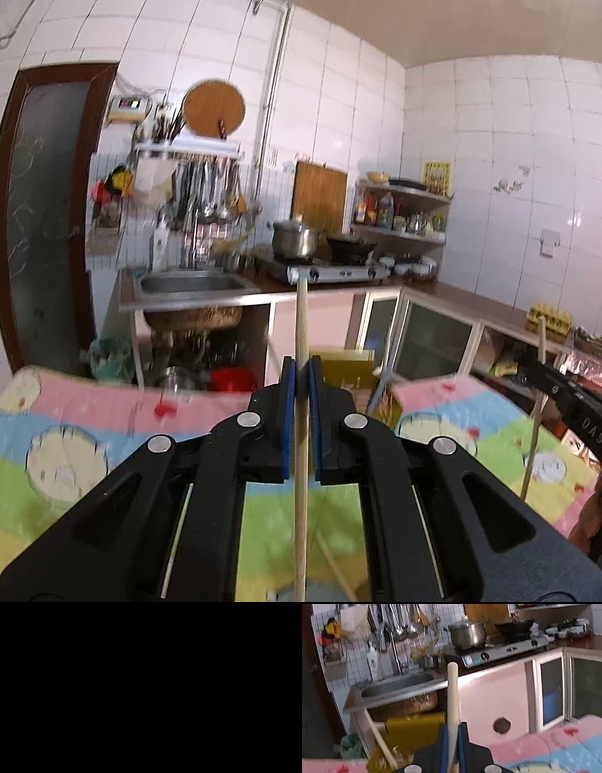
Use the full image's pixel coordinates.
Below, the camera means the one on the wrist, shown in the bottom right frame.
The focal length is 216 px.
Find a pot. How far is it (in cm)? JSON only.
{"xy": [466, 633], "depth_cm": 138.2}
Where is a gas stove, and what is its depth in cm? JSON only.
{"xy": [506, 649], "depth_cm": 137.2}
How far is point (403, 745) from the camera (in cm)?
36.8
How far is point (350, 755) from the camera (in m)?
1.22
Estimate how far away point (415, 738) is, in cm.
36.1
